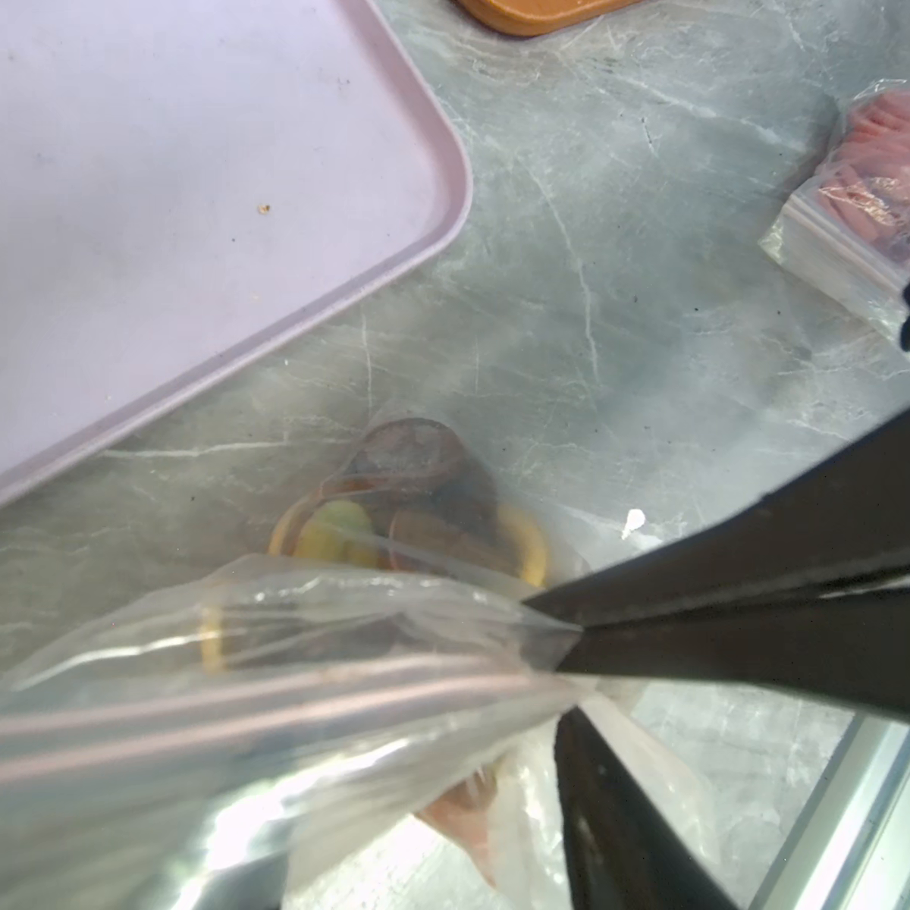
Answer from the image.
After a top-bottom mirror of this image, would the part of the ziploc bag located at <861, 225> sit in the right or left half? Right
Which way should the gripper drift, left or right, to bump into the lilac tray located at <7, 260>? Left
